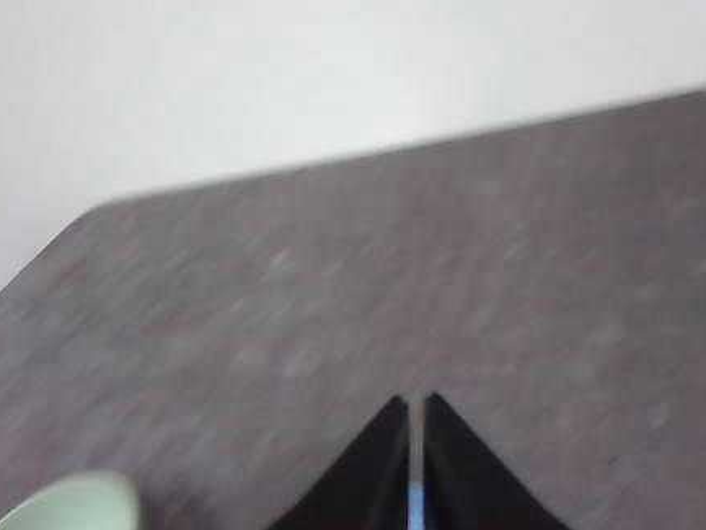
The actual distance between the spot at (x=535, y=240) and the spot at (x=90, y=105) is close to 0.623 m.
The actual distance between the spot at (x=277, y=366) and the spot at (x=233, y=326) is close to 0.091 m.
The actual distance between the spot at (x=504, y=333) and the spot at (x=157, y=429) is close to 0.290 m.
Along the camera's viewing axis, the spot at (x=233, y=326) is 0.686 m out.
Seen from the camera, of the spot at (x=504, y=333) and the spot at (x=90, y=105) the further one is the spot at (x=90, y=105).
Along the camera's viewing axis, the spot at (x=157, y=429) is 0.612 m out.
